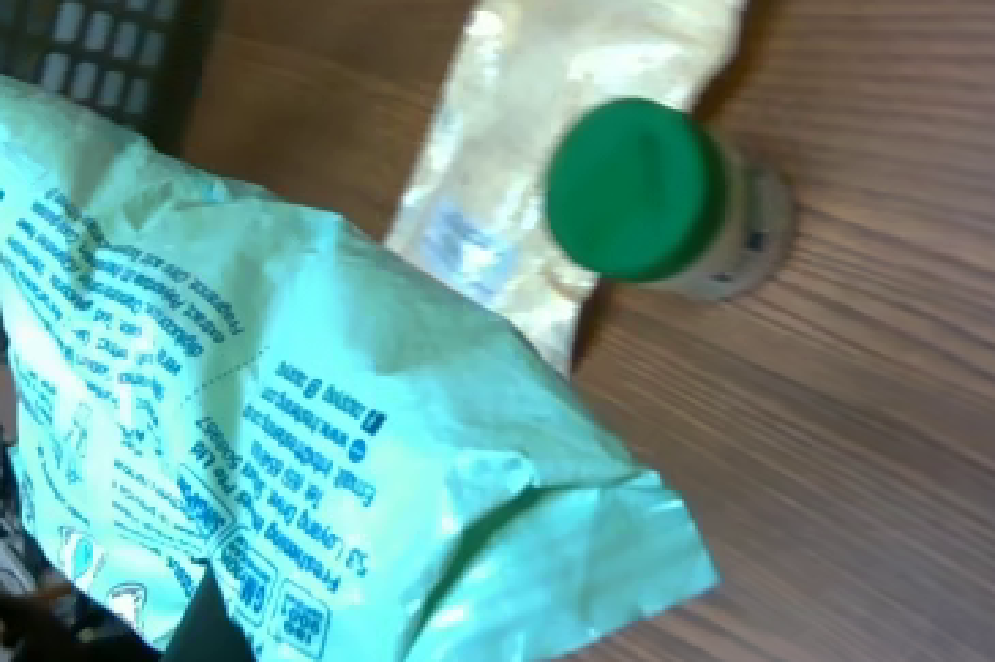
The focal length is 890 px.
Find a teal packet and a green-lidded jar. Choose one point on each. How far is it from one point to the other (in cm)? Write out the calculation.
Teal packet: at (306, 431), depth ≈ 7.9 cm
Green-lidded jar: at (669, 213), depth ≈ 30.3 cm
Gap across the image ≈ 11.1 cm
Depth gap = 30.3 − 7.9 = 22.4 cm
Total distance = √(gap across the image² + depth gap²) = √(11.1² + 22.4²) = 25.0 cm
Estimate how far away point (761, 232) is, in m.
0.328
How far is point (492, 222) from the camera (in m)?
0.426
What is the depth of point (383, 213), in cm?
52.6
